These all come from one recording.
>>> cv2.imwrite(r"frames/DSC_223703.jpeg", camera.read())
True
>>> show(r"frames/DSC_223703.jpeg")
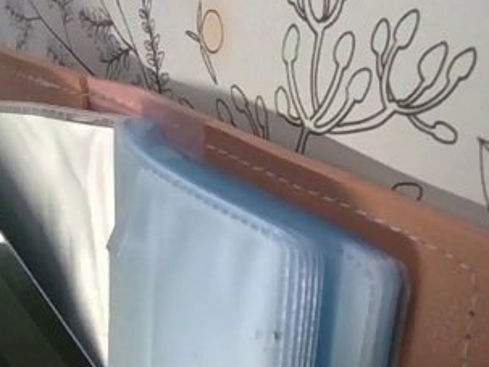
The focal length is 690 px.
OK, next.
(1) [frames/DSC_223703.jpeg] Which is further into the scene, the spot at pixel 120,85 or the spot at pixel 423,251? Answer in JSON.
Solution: {"answer": "spot at pixel 120,85"}
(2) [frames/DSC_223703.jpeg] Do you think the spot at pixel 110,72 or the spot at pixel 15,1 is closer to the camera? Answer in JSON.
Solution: {"answer": "spot at pixel 110,72"}
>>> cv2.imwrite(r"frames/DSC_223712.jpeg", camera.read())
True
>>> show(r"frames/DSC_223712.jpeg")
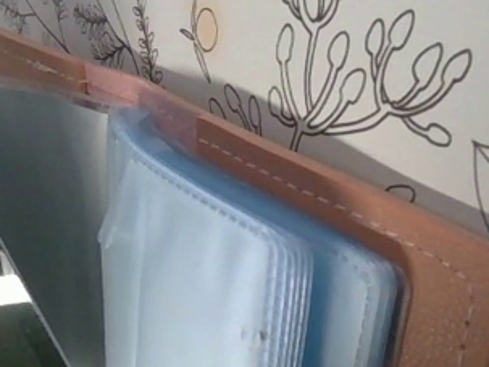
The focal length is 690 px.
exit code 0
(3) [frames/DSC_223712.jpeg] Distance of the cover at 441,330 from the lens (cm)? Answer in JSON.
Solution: {"answer_cm": 7.8}
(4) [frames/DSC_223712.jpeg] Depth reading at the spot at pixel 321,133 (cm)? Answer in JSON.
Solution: {"answer_cm": 9.5}
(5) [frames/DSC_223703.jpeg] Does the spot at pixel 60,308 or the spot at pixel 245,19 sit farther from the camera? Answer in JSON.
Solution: {"answer": "spot at pixel 60,308"}
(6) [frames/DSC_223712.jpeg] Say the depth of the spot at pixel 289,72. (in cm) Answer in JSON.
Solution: {"answer_cm": 9.9}
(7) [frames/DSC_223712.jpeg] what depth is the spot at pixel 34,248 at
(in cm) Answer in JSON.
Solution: {"answer_cm": 15.6}
